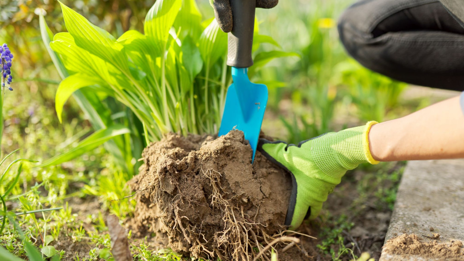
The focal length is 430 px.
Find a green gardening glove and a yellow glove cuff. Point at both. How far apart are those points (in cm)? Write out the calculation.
Green gardening glove: at (318, 167), depth ~ 66.1 cm
Yellow glove cuff: at (367, 143), depth ~ 60.5 cm
Offset across the image ~ 6.9 cm
Depth offset = 66.1 - 60.5 = 5.6 cm
Distance = sqrt(offset across the image**2 + depth offset**2) = sqrt(6.9**2 + 5.6**2) = 8.9 cm
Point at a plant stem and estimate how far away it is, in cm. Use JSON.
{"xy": [164, 93], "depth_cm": 73.2}
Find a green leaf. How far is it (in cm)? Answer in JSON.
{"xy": [87, 144], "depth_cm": 73.9}
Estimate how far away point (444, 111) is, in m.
0.545
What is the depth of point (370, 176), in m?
0.938
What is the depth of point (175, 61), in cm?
74.9
